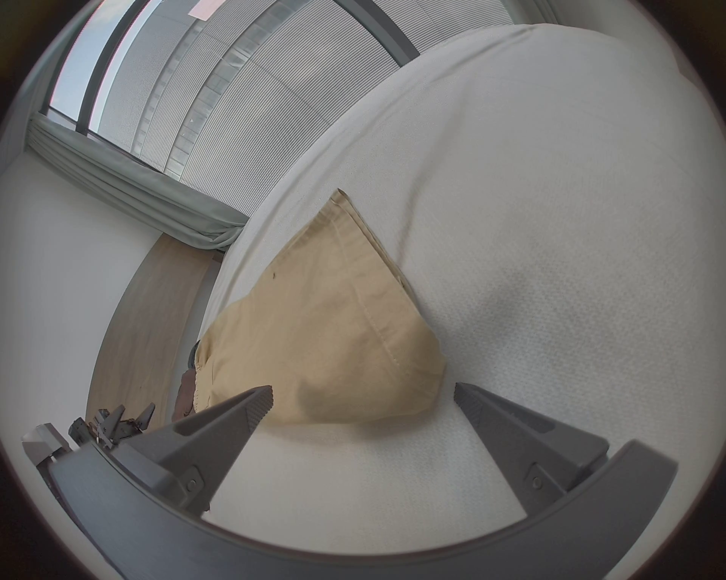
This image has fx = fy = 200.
Input: The point at 322,245 closer than 8 cm to the lens?
Output: no
Input: Next, the distance between the point at 221,161 and the point at 322,245.
Output: 122.0 cm
Input: Seen from the camera, which is farther off, the point at 221,161 or the point at 409,203?
Output: the point at 221,161
Input: How far away from the viewer does the point at 321,452 sit?
Output: 11.6 cm
Input: In terms of depth, which comes first from the camera: the point at 236,236 or the point at 467,377?
Output: the point at 467,377
Input: What depth would a depth sensor at the camera report for the point at 520,212?
Output: 8.9 cm
Input: Find the real distance, not the image one, between the point at 236,236 and the point at 409,203.
Output: 127.9 cm
